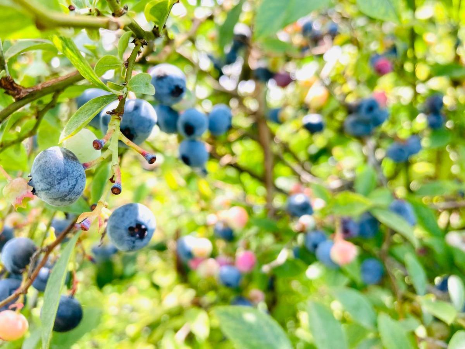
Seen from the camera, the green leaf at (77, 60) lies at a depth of 0.143 meters.
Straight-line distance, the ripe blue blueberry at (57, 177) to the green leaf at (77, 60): 0.030 meters.
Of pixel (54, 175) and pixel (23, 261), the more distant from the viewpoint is pixel (23, 261).
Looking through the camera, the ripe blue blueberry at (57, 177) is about 0.145 meters away.
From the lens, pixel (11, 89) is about 0.158 meters away.
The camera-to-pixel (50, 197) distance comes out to 0.147 meters.
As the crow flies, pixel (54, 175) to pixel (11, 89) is 0.032 meters.
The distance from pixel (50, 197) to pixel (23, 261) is 0.057 meters.
